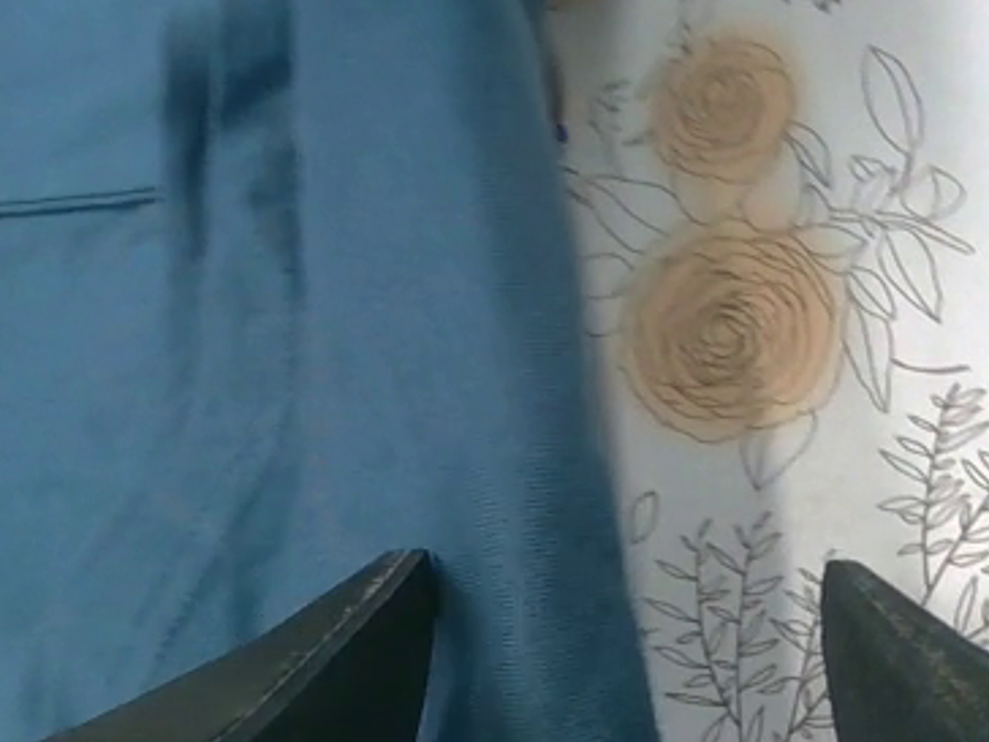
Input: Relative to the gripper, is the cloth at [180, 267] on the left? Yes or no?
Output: Yes.
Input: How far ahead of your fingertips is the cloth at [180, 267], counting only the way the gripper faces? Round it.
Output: 8 cm.
